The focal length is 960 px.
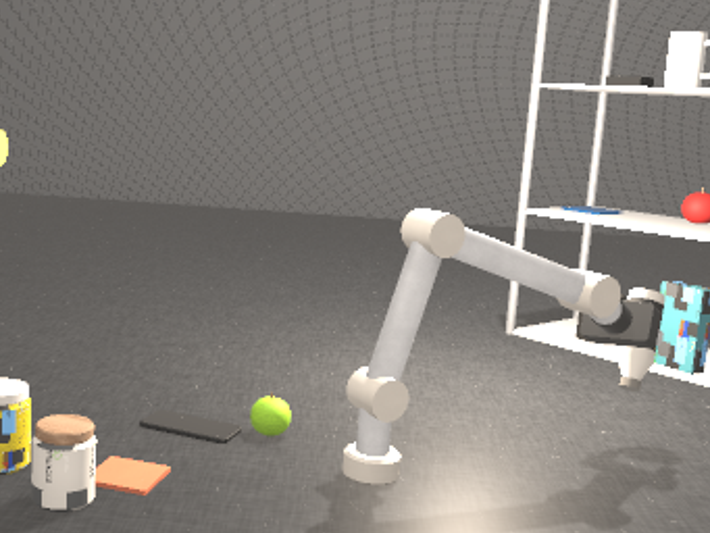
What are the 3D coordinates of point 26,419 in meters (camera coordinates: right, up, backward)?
(-0.418, -0.196, -1.187)

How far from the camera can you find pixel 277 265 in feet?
9.256

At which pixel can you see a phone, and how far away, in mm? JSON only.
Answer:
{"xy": [190, 425], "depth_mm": 1399}

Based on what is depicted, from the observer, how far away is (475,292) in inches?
104.26

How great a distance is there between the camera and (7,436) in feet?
3.832

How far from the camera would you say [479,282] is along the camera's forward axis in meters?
2.809

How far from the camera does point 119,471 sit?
1213mm

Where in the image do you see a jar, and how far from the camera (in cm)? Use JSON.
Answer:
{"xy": [1, 425], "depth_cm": 116.2}

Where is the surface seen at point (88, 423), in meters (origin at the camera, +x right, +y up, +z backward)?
(-0.316, -0.187, -1.116)

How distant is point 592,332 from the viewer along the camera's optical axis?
57.88 inches

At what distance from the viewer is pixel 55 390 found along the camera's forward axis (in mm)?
1522

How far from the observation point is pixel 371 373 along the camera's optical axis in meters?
1.269

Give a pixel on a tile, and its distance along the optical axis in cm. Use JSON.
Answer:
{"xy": [130, 475], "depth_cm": 120.3}
